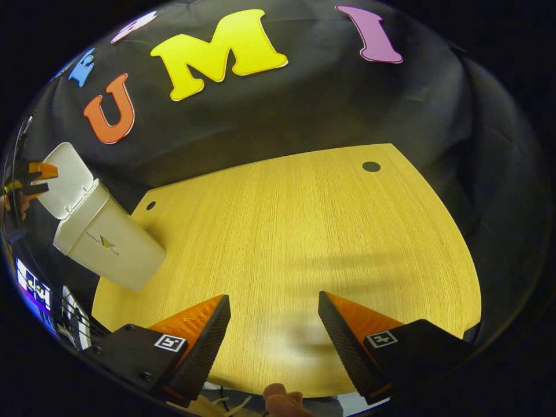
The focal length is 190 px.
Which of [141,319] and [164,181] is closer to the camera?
[141,319]

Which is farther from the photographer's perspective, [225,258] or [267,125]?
[267,125]

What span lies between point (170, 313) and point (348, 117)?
0.795 meters

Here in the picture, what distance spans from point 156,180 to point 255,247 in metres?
0.639

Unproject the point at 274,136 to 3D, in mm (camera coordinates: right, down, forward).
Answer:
(-11, -271, 578)

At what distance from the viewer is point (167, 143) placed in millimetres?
561

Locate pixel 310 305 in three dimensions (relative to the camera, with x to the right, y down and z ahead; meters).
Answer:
(0.058, 0.192, 0.282)

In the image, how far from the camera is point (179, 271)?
400 mm

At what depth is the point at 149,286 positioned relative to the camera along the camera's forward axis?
37.7 cm

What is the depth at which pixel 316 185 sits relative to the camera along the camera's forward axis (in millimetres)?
509

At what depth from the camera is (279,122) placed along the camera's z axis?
53.2 centimetres

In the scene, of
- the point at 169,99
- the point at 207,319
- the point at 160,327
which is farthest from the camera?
the point at 169,99

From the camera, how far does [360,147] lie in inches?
23.44

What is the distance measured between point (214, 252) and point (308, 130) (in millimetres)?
504

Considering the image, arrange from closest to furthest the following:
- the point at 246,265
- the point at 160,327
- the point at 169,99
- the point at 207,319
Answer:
the point at 160,327
the point at 207,319
the point at 246,265
the point at 169,99

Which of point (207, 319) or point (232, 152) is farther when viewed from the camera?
point (232, 152)

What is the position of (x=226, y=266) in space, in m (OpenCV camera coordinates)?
(-0.113, 0.145, 0.383)

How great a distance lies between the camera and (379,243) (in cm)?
33.3

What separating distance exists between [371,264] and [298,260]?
0.479 ft

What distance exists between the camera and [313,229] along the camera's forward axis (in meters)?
0.404

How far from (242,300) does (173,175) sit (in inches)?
25.50

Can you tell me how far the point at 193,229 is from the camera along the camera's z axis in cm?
49.8

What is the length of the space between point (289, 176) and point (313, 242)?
26.9cm
